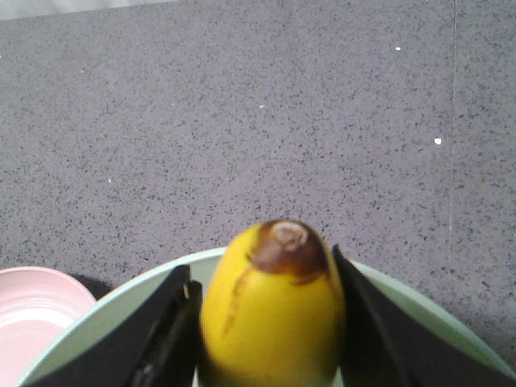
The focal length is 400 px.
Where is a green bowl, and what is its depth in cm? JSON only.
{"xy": [111, 310], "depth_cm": 16.7}
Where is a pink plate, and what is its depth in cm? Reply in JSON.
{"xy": [42, 300], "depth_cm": 27.7}
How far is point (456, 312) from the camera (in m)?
0.219
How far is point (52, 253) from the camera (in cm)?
31.9
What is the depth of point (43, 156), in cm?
40.0
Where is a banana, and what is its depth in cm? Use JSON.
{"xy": [272, 310], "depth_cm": 8.0}
